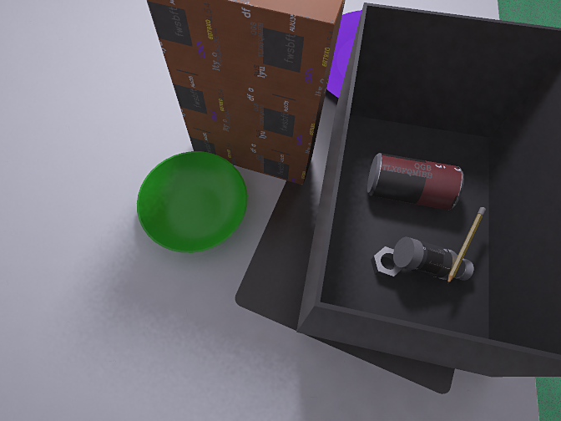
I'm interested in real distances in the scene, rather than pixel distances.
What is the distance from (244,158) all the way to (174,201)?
5.13 inches

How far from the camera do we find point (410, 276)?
59.6 centimetres

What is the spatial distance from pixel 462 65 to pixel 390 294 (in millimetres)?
330

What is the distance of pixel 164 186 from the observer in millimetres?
626

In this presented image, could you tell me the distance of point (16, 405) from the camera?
0.509 metres

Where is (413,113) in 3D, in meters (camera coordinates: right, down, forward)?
(0.216, -0.159, 0.670)

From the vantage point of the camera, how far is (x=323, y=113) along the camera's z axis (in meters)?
0.706

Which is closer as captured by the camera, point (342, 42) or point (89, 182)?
point (89, 182)

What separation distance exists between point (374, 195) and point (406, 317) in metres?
0.180

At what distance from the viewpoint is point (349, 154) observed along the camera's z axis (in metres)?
0.672

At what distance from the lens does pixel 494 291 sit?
57.5 cm

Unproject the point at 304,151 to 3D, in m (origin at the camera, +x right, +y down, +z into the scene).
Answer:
(0.032, -0.082, 0.557)

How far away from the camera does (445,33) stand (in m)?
0.523

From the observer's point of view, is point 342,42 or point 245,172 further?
point 342,42

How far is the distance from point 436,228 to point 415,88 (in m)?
0.214

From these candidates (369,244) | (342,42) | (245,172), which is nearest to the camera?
(369,244)

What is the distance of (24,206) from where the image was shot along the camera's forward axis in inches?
24.35

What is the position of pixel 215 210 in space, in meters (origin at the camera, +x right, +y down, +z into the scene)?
(-0.102, -0.001, 0.624)

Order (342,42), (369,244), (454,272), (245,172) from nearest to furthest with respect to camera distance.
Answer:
(454,272) < (369,244) < (245,172) < (342,42)

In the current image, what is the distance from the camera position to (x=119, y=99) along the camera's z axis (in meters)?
0.705

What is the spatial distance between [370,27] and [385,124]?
7.83 inches

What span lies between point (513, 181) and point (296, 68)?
366mm

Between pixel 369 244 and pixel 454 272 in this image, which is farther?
pixel 369 244
